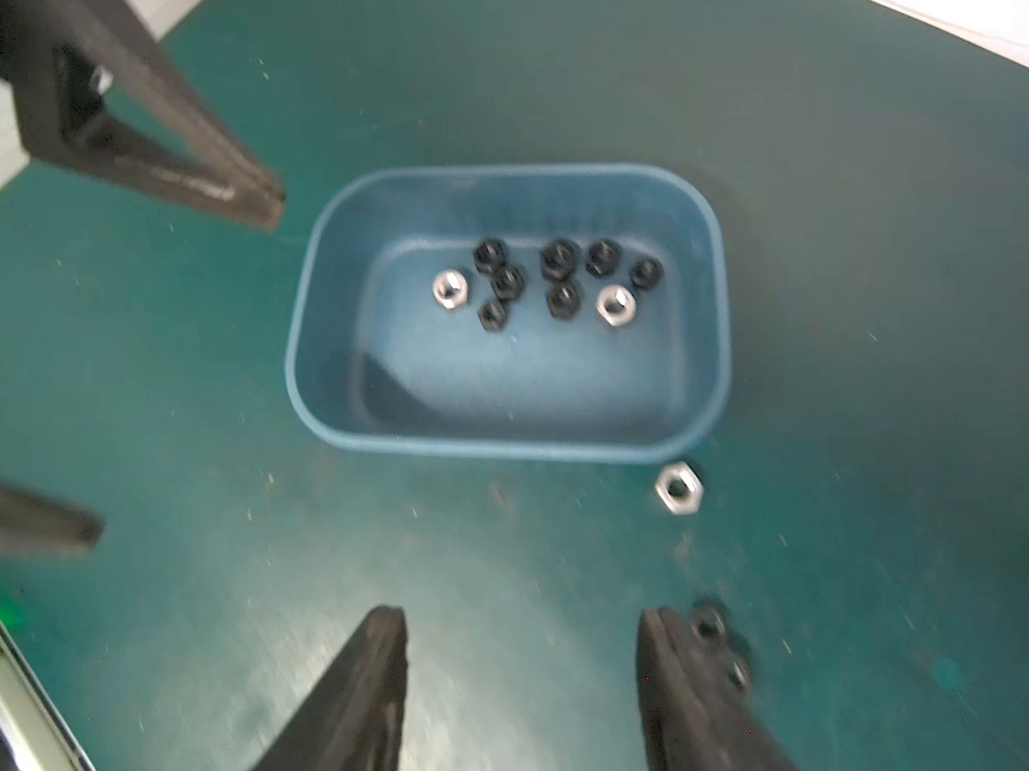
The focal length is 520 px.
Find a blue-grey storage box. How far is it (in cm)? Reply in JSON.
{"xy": [308, 341], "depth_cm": 31.9}
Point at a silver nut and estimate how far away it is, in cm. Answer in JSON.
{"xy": [680, 488], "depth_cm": 31.7}
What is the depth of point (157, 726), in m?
0.302
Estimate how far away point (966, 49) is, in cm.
40.4
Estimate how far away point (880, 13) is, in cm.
42.5
